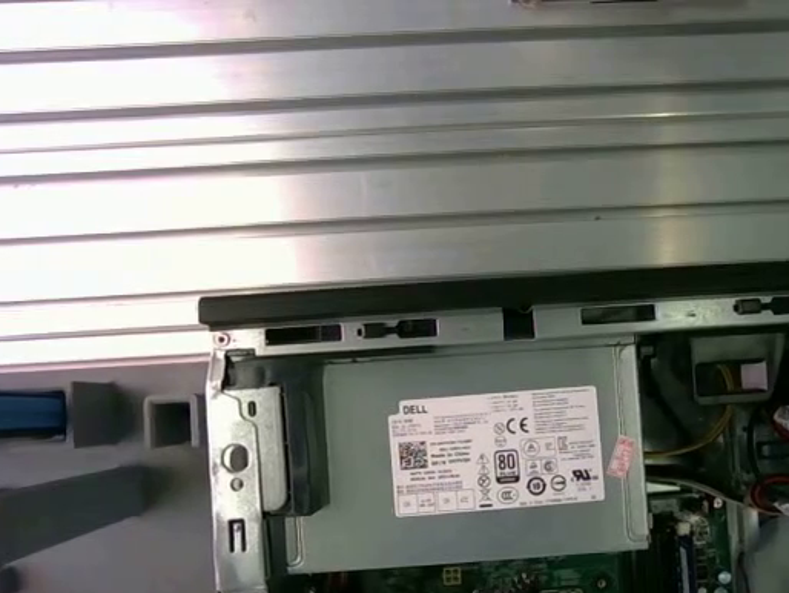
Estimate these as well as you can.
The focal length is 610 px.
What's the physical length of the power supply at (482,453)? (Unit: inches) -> 4.5
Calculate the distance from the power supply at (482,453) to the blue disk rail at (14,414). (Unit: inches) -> 9.5
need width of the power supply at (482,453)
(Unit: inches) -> 3.0
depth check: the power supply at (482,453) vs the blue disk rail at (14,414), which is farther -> blue disk rail
